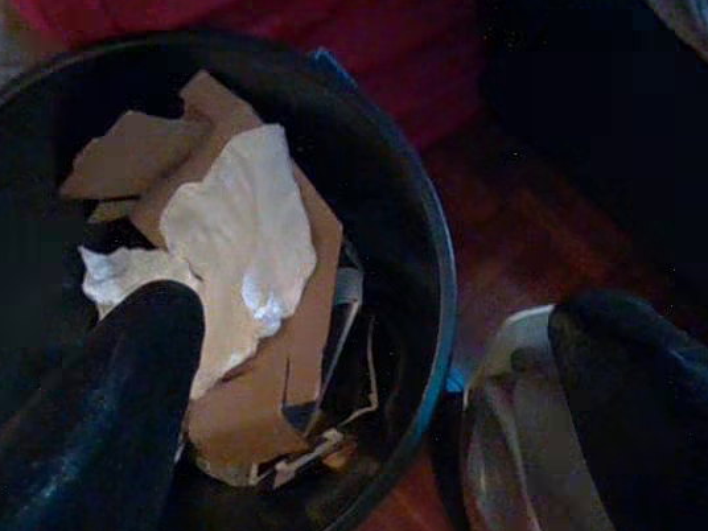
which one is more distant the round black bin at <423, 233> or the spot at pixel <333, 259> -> The spot at pixel <333, 259>.
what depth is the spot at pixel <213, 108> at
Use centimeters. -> Approximately 28.3 cm.
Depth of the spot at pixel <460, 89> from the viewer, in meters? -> Approximately 0.476 m.
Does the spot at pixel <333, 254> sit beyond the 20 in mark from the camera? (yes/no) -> No.
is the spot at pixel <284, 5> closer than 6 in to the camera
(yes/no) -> No.
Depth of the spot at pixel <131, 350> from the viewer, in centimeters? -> Approximately 7.2 cm.
